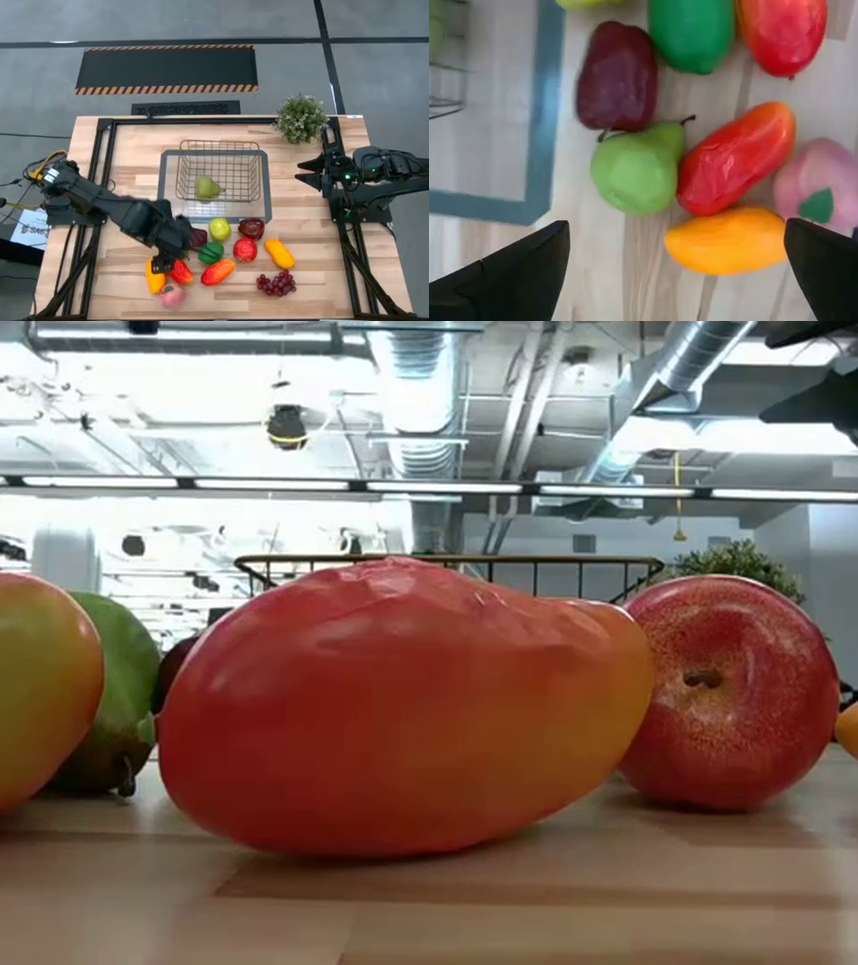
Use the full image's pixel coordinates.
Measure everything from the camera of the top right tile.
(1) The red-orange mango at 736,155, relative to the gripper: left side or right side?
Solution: right
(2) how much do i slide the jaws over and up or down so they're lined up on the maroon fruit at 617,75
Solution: left: 33 millimetres; up: 47 millimetres
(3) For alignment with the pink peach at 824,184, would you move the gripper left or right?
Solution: right
